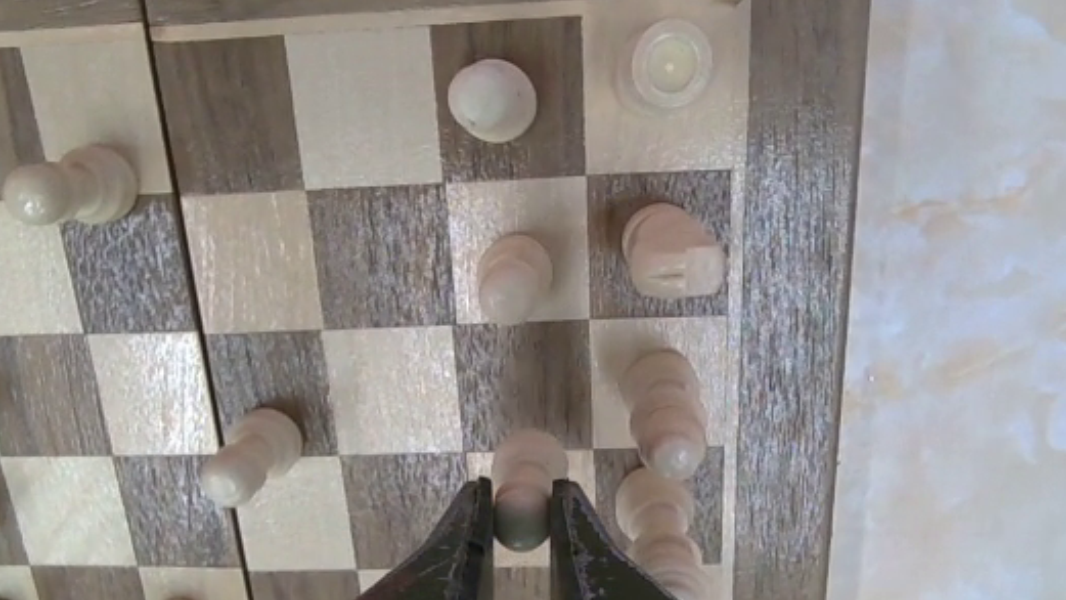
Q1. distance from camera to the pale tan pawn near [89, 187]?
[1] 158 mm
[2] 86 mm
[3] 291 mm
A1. 1

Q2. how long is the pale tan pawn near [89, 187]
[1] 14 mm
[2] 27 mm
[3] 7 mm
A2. 2

